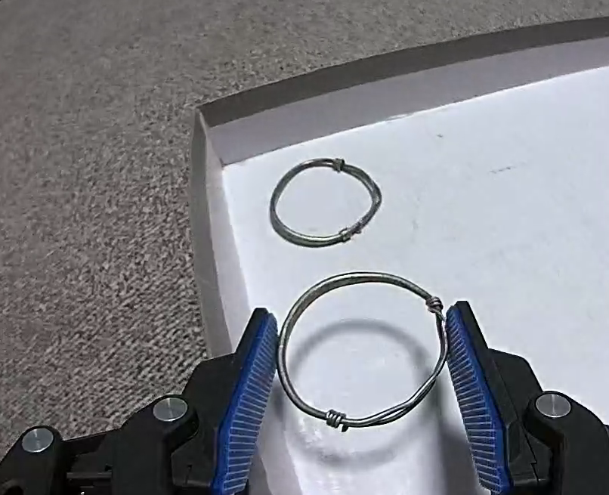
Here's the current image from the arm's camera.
Which is farther out, the spot at (320, 47) or the spot at (99, 30)?
1: the spot at (99, 30) 2: the spot at (320, 47)
=> 1: the spot at (99, 30)
Is the spot at (598, 326) nearer the camera than the spot at (560, 62), or is it the reverse?
1: the spot at (598, 326) 2: the spot at (560, 62)
=> 1: the spot at (598, 326)
distance from camera to the spot at (131, 89)?
1: 9.5 cm 2: 13.6 cm 3: 19.3 cm 4: 27.4 cm
=> 4: 27.4 cm
